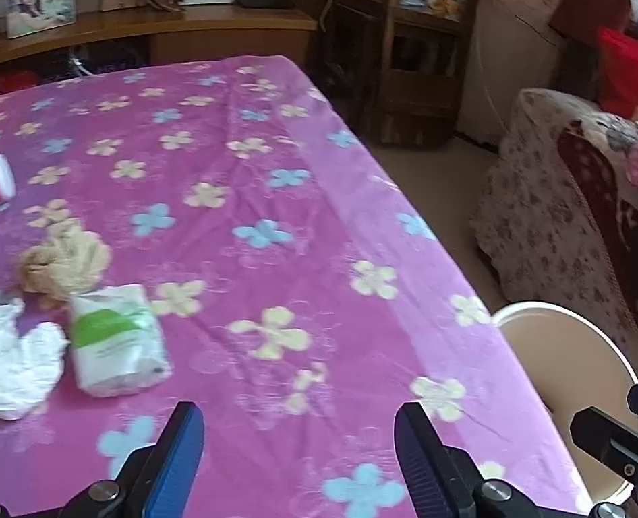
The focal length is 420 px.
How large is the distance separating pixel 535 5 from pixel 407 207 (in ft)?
4.722

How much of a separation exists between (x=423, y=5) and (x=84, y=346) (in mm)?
1448

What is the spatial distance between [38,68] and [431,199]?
1.383 meters

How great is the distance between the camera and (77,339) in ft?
0.707

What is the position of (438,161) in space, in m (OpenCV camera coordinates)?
(0.436, -0.364, 1.451)

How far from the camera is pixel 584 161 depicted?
644 millimetres

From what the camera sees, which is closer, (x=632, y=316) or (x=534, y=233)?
(x=632, y=316)

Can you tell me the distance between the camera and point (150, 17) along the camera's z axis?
1.138m

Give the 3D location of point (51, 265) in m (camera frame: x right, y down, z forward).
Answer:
(-0.174, 0.000, 0.231)

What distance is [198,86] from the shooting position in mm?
557

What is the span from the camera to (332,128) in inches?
19.87

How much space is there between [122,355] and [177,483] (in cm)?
15.1

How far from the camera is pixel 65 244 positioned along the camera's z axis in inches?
9.48

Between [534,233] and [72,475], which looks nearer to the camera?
[72,475]

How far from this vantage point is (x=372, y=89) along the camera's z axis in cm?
132.0

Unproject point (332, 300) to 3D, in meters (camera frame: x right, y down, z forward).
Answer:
(0.010, 0.030, 0.294)

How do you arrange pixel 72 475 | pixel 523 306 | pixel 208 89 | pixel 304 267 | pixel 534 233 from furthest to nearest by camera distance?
pixel 534 233 > pixel 208 89 > pixel 523 306 > pixel 304 267 > pixel 72 475

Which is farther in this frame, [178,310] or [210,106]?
[210,106]

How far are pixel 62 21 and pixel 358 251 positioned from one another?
55.72 inches

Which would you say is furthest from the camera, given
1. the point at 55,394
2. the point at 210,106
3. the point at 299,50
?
the point at 299,50

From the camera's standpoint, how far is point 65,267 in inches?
9.32

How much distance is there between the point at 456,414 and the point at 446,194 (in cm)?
114.1

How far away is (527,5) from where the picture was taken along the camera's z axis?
121.6 cm
